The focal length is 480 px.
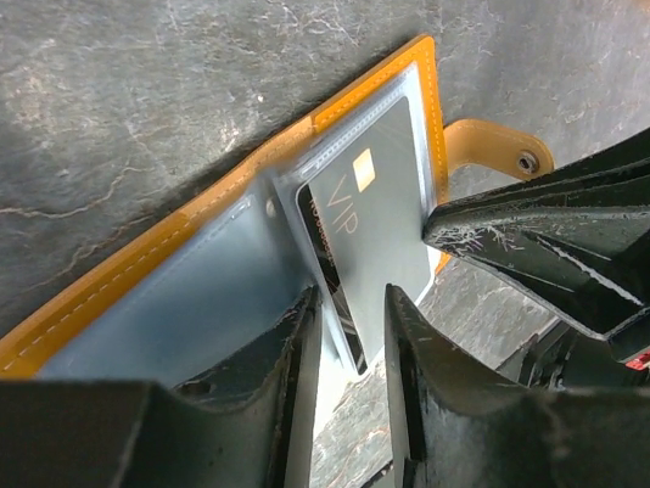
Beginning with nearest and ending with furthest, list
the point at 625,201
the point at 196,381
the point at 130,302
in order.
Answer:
the point at 196,381, the point at 130,302, the point at 625,201

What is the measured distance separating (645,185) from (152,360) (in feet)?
0.49

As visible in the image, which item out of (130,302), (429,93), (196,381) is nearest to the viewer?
(196,381)

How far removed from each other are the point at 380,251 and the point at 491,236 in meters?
0.04

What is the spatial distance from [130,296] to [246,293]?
0.03 metres

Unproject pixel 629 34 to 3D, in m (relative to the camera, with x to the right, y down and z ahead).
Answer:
(0.226, -0.156, 0.334)

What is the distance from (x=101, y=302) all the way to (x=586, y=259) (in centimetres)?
15.3

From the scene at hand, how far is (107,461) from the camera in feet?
0.10

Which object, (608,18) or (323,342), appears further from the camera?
(608,18)

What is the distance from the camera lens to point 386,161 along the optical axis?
0.15m

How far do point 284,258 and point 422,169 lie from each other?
0.211ft

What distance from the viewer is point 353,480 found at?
8.79 inches

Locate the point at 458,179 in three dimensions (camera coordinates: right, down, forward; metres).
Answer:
(0.059, -0.029, 0.209)

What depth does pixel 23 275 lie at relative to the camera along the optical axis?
9.5 centimetres

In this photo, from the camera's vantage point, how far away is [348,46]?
136 mm

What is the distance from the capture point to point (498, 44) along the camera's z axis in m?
0.20

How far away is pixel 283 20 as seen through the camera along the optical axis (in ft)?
0.39

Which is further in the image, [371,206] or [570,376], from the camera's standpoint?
[570,376]

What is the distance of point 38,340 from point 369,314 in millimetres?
103

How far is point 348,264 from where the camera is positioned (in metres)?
0.15

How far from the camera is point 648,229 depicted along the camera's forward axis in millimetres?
152

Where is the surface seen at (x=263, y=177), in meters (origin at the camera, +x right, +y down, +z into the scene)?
(-0.016, -0.017, 0.125)

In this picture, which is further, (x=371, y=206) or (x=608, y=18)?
(x=608, y=18)
